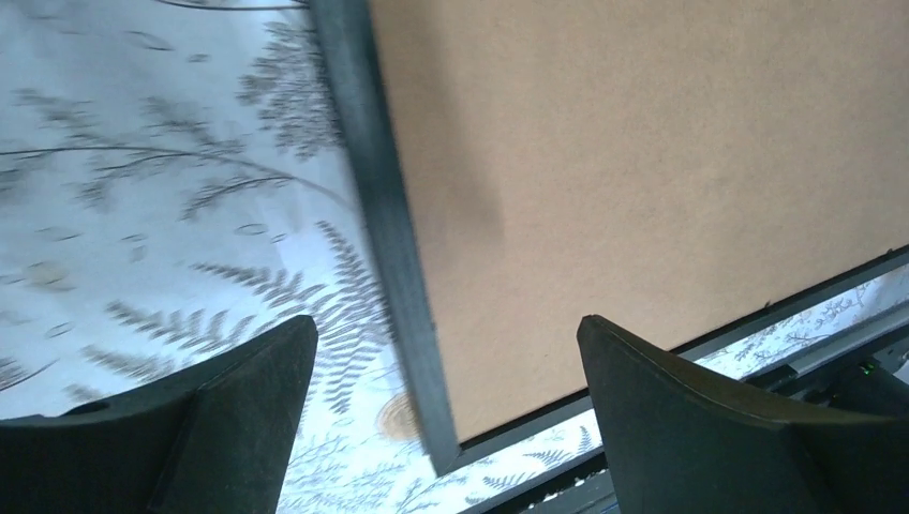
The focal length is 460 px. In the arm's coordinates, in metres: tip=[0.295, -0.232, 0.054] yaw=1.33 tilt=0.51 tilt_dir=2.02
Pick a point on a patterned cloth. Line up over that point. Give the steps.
Patterned cloth: at (181, 220)
Going straight down, the gripper lands at: (412, 263)
Error right in the picture ≈ -0.072 m
Error up in the picture ≈ 0.030 m
Picture right, in the arm's axes = (cos(yaw), sin(yaw)) = (cos(1.33), sin(1.33)) = (0.238, 0.971)
Picture up, in the arm's axes = (-sin(yaw), cos(yaw)) = (-0.971, 0.238)
Move = error right · picture right + error up · picture up = -0.072 · (0.238, 0.971) + 0.030 · (-0.971, 0.238) = (-0.046, -0.063) m
Target = tip + move = (0.295, -0.232) + (-0.046, -0.063) = (0.249, -0.295) m
Length of the move = √((-0.046)² + (-0.063)²) = 0.078 m
Already lined up (within 0.02 m)? 0.078 ≥ 0.02, so no
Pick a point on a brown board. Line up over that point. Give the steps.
Brown board: at (654, 144)
Going straight down, the gripper lands at: (412, 263)
Error right in the picture ≈ 0.104 m
Error up in the picture ≈ 0.036 m
Picture right, in the arm's axes = (cos(yaw), sin(yaw)) = (cos(1.33), sin(1.33)) = (0.238, 0.971)
Picture up, in the arm's axes = (-sin(yaw), cos(yaw)) = (-0.971, 0.238)
Move = error right · picture right + error up · picture up = 0.104 · (0.238, 0.971) + 0.036 · (-0.971, 0.238) = (-0.010, 0.110) m
Target = tip + move = (0.295, -0.232) + (-0.010, 0.110) = (0.285, -0.122) m
Length of the move = √((-0.010)² + 0.110²) = 0.110 m
Already lined up (within 0.02 m)? 0.110 ≥ 0.02, so no
